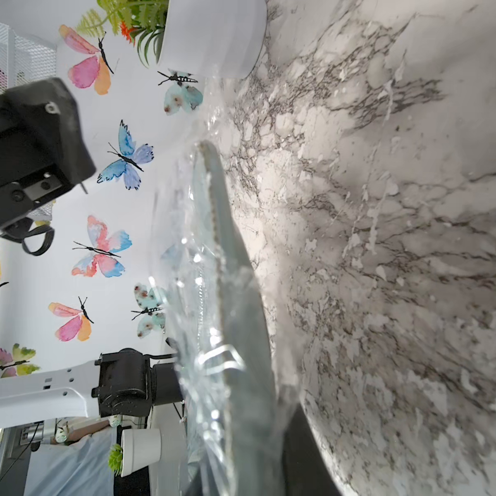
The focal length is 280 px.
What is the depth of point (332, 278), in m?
0.207
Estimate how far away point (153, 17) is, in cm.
30.8
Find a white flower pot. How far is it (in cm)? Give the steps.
Position in the image: (213, 38)
Endpoints: (164, 32), (262, 40)
Span in pixels = √((262 − 164)² + (40 − 32)²) = 98 px
Actual span ≈ 11.7 cm
Distance = focal length × actual span / span in pixels = 280 × 11.7 / 98 = 33.4 cm
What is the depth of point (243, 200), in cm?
36.9
